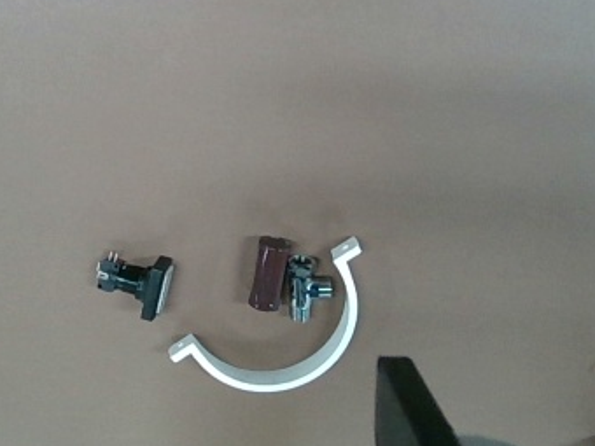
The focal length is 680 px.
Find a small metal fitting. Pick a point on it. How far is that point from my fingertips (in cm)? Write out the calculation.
Where the fingertips would meet: at (176, 395), depth ≈ 16.4 cm
Small metal fitting: at (149, 284), depth ≈ 59.5 cm
Forward = object depth - fingertip depth = 59.5 - 16.4 = 43.1 cm
Right of the fingertips ≈ -5.1 cm
Down from the fingertips ≈ 6.5 cm
Total distance = √(forward² + right² + down²) = √(43.1² + (-5.1)² + 6.5²) = 43.9 cm
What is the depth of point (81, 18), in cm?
57.3
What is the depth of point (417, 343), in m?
0.64
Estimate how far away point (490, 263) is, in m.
0.62
